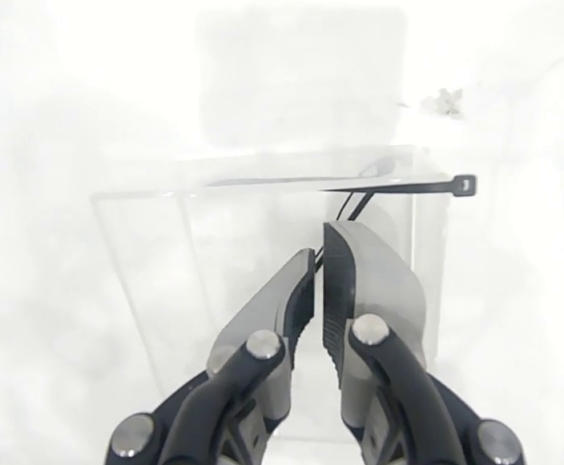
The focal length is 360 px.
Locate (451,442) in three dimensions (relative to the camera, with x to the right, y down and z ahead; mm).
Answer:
(32, 39, 62)

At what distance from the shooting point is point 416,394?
71mm

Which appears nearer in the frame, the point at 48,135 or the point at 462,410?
the point at 462,410

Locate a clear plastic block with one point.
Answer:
(146, 237)

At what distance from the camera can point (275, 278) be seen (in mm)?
111

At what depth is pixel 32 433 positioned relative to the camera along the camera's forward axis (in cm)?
22.7

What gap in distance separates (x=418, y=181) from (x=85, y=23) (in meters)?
0.12

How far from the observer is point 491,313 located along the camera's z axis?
13.5cm

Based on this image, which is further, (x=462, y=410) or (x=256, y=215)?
(x=256, y=215)

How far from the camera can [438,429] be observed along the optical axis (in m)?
0.06

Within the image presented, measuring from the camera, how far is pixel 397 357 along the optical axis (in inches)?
3.13

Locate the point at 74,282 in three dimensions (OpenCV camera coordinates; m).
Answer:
(-0.095, 0.024, 0.175)

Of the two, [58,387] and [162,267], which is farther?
[58,387]

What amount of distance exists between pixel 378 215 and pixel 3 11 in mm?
147

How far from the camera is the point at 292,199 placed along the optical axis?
0.14 metres

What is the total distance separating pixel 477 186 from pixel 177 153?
0.362 ft

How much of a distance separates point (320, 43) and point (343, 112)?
0.02 m

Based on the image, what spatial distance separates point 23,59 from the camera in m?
0.14

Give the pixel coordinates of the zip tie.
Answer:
[396, 190]
